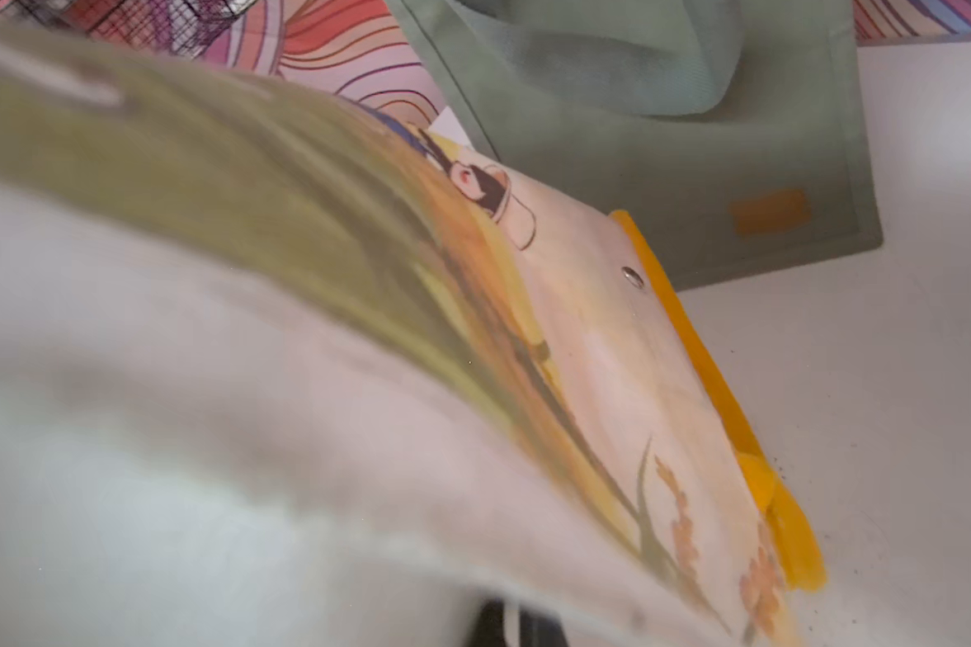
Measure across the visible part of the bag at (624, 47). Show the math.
Real span ~ 26.2 cm
Endpoints: (431, 71), (851, 21)
Span in pixels = sqrt((851 - 431)**2 + (71 - 21)**2) = 423 px
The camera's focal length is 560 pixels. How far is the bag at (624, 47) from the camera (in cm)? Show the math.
Depth = focal length * real span / span in pixels = 560 * 26.2 / 423 = 34.7 cm
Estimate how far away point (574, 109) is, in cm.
38.3
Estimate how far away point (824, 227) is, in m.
0.40
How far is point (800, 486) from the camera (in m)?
0.33
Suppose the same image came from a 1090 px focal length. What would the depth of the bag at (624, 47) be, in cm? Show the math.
Depth = focal length * real span / span in pixels = 1090 * 26.2 / 423 = 67.5 cm
